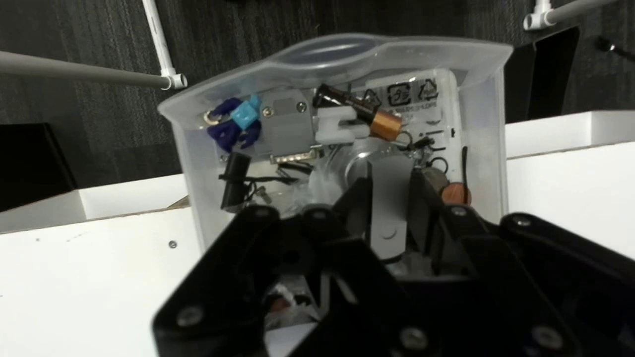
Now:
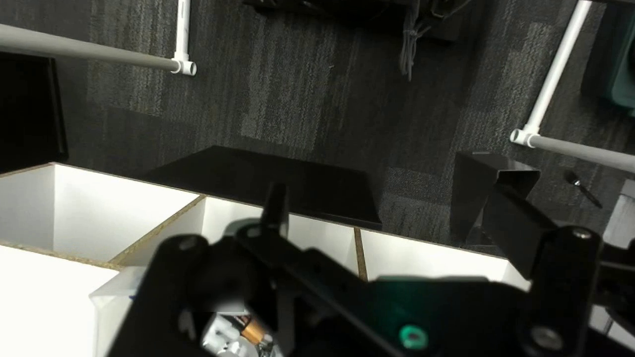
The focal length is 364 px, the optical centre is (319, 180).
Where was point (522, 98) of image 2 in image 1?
out of view
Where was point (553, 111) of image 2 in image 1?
out of view
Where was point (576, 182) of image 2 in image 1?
[611, 47]
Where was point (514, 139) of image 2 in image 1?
[528, 26]
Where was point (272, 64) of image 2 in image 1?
[258, 47]
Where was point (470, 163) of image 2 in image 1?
hidden
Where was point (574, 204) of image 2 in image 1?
[617, 71]
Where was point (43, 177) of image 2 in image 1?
[70, 204]
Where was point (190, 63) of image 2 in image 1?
[179, 75]
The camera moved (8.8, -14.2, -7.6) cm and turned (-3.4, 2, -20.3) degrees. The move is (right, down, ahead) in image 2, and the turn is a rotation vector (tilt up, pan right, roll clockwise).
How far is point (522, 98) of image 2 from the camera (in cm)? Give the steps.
In image 1: out of view, so can't triangulate
Estimated depth ≈ 107.8 cm
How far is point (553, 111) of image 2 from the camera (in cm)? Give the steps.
In image 1: out of view, so can't triangulate
Estimated depth ≈ 108.1 cm
